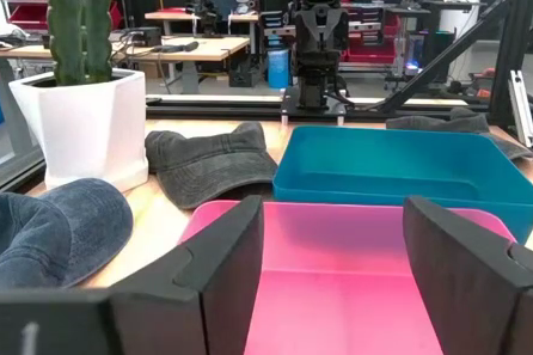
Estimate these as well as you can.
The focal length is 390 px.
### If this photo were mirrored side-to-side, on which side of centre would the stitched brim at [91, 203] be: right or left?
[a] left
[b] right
b

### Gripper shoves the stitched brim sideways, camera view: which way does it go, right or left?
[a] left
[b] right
a

